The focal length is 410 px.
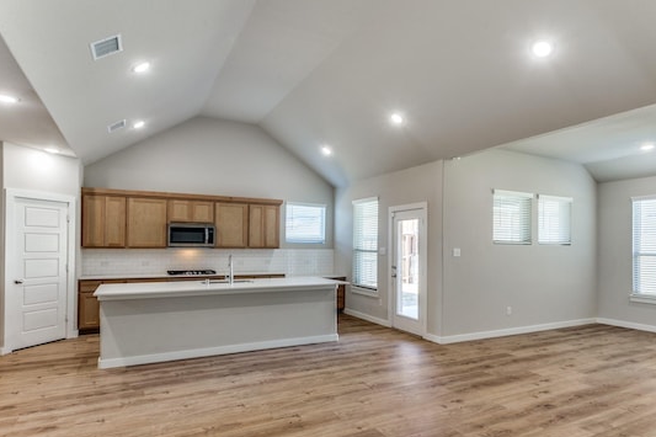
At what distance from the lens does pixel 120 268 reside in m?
6.66

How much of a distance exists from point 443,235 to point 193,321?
348 centimetres

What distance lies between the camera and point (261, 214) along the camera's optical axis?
7426mm

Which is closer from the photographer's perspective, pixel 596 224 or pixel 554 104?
pixel 554 104

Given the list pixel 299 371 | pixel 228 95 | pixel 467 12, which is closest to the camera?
pixel 467 12

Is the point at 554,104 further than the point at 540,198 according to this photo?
No

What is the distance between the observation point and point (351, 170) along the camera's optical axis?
24.4 ft

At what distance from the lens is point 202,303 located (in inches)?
194

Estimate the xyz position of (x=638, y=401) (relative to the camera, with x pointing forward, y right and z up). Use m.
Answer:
(3.55, 2.83, -1.67)

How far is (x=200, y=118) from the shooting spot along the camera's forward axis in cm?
738

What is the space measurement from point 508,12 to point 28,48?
3478 millimetres

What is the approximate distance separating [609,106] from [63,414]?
543cm

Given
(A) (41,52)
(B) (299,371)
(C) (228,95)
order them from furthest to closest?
(C) (228,95)
(B) (299,371)
(A) (41,52)

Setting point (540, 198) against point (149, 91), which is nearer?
point (149, 91)

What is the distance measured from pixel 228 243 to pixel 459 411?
4.92 metres

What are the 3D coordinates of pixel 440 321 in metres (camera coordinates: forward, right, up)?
(5.60, 1.58, -1.46)

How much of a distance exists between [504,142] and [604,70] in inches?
60.6

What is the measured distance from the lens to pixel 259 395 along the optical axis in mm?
3697

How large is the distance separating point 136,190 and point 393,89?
14.7 ft

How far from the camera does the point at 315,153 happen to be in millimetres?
7535

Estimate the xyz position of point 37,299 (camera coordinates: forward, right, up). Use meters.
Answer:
(5.49, -3.85, -1.09)

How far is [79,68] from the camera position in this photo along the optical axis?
133 inches

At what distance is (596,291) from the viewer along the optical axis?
7261 millimetres
